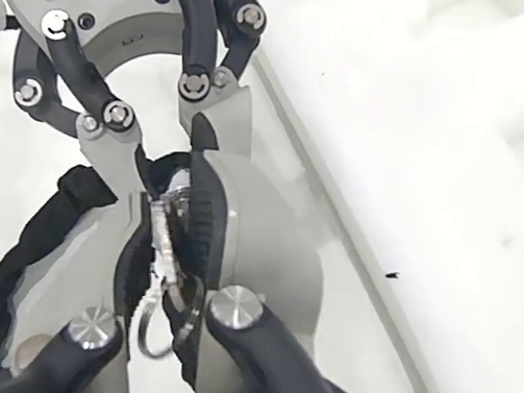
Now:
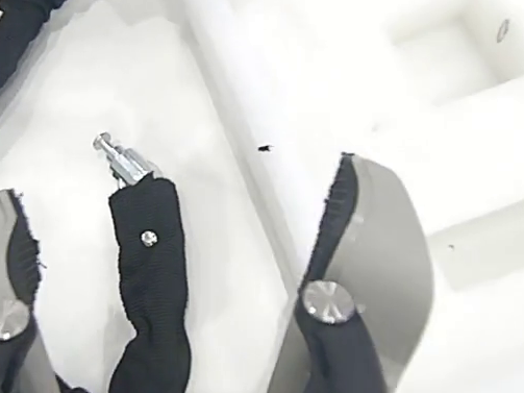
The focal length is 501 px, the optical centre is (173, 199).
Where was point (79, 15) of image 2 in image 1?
hidden
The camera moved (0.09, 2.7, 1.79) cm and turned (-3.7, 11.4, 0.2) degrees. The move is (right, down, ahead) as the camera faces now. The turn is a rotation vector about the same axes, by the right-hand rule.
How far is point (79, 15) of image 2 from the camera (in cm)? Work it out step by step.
In image 1: hidden, so can't triangulate
Estimated depth ≈ 29.1 cm
